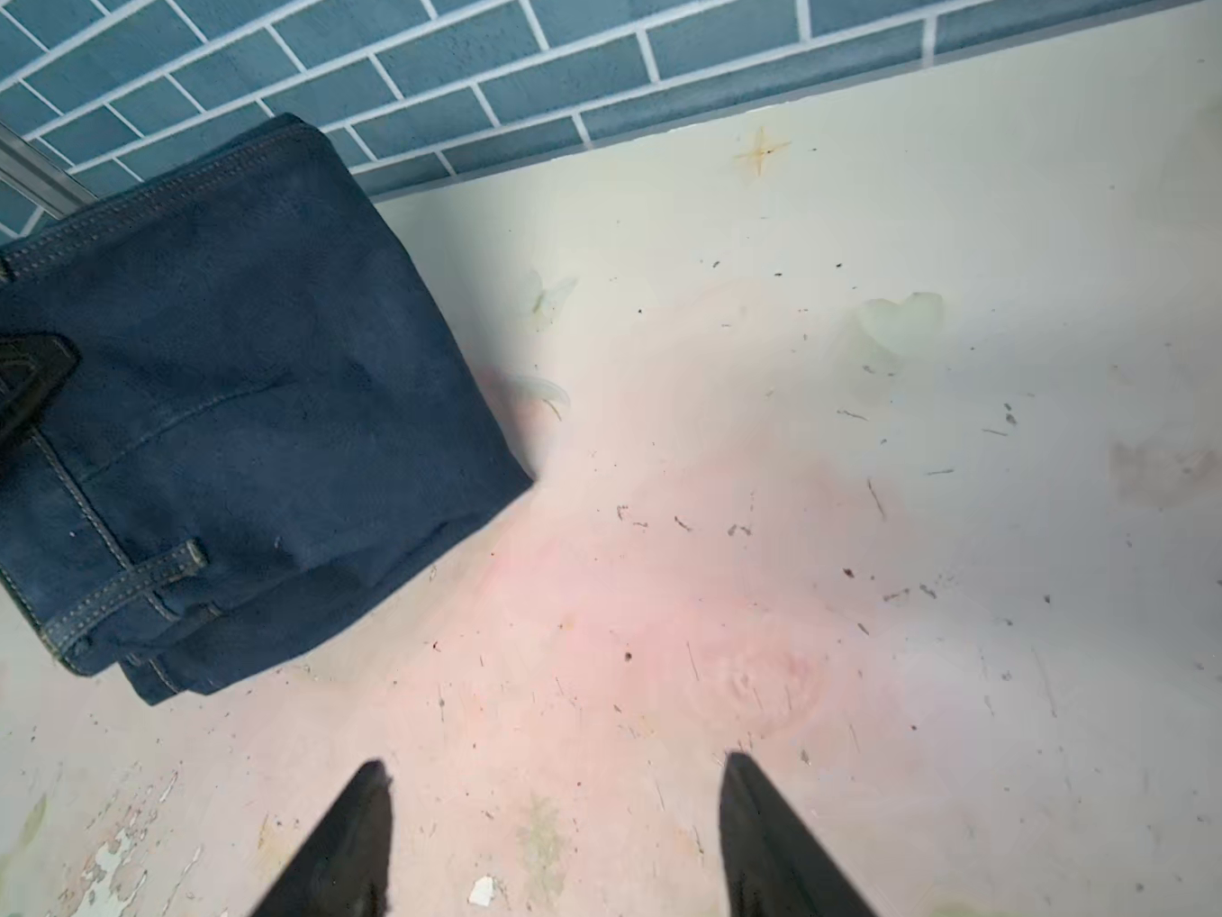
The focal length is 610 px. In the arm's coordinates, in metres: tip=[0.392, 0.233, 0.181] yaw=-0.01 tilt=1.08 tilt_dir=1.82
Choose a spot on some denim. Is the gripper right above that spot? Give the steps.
Denim: pixel (263, 453)
Going straight down, the gripper lands at: (741, 818)
Error right in the image ≈ -0.166 m
Error up in the image ≈ 0.132 m
Image right, in the arm's axes = (cos(yaw), sin(yaw)) = (cos(-0.01), sin(-0.01)) = (1.000, -0.010)
Image up, in the arm's axes = (-sin(yaw), cos(yaw)) = (0.010, 1.000)
Move = error right × image right + error up × image up = -0.166 × (1.000, -0.010) + 0.132 × (0.010, 1.000) = (-0.165, 0.134) m
Target = tip + move = (0.392, 0.233) + (-0.165, 0.134) = (0.227, 0.367) m
Distance to move = √((-0.165)² + 0.134²) = 0.213 m
Lined up (within 0.02 m)? 0.213 ≥ 0.02, so no
